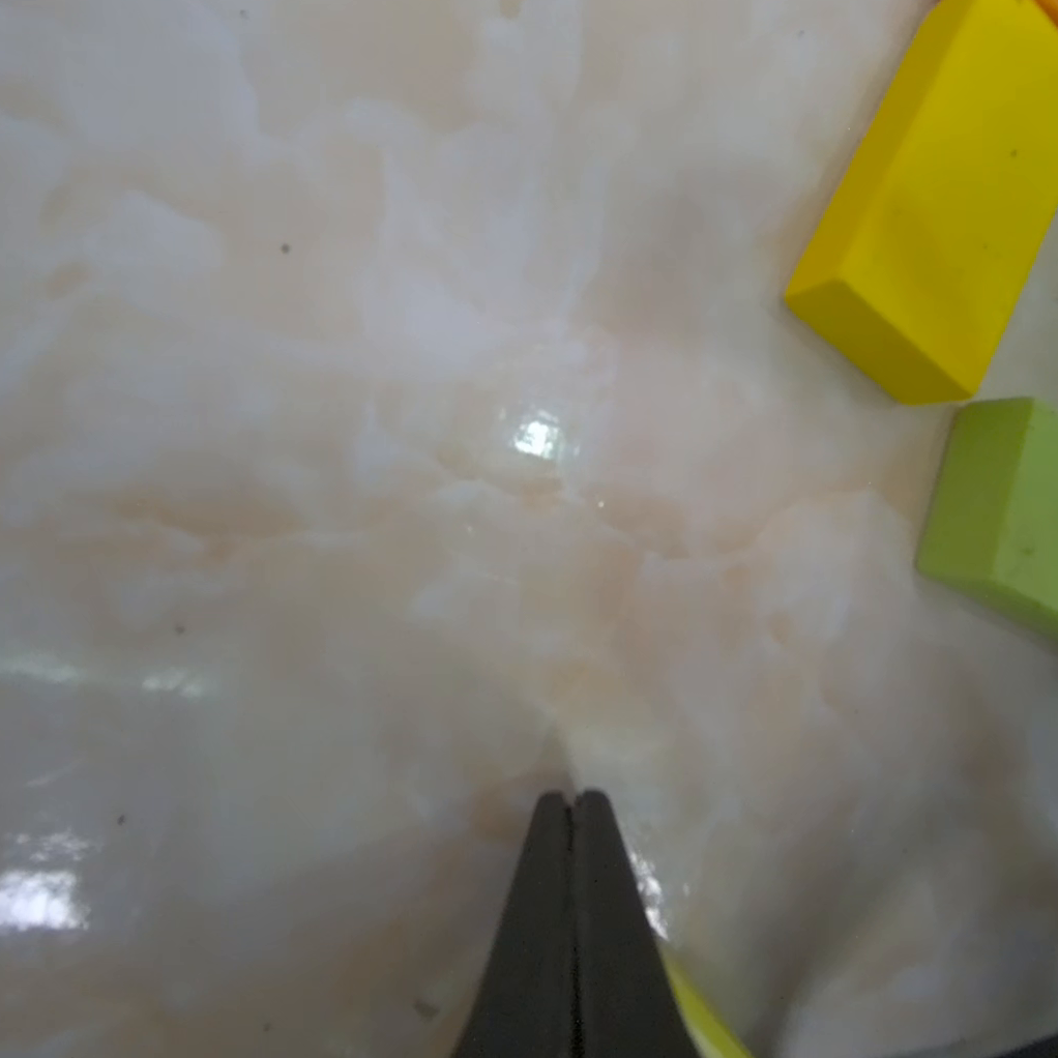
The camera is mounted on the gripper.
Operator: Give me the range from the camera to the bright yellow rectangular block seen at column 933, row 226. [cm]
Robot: 10.4cm.
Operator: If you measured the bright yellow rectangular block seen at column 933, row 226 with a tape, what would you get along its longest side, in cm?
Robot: 6.2cm.
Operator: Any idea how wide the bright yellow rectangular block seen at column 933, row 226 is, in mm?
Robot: 32mm.
